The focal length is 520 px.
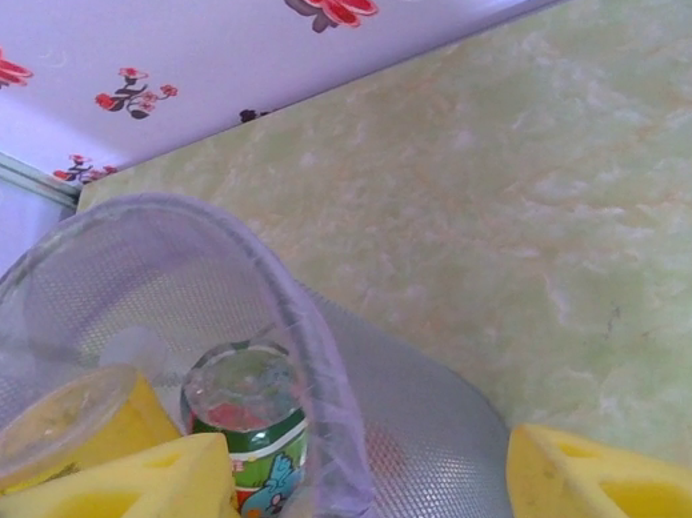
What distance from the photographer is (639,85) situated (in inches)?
15.88

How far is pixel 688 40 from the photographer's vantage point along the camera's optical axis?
1.289 ft

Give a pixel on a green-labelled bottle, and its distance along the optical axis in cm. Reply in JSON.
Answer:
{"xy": [246, 425], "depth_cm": 22.9}

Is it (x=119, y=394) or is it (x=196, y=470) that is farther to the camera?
(x=119, y=394)

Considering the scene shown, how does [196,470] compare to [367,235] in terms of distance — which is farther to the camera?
[367,235]

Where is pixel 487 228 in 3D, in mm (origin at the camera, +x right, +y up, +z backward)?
(120, 26, -436)

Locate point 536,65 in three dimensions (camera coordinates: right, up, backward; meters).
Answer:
(0.173, 0.175, -0.460)

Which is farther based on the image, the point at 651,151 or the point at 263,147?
the point at 263,147

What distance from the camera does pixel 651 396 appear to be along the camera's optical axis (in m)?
0.33

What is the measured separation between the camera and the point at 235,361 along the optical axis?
10.19 inches

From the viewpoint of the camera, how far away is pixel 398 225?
19.15 inches

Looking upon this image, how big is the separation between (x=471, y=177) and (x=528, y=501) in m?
0.40

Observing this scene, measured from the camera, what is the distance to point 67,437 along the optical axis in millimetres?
183

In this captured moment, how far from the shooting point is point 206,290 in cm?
27.1

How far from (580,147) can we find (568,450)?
1.277ft

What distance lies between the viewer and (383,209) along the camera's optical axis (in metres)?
0.50

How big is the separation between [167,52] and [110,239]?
1.347 feet

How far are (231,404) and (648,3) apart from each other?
0.45 m
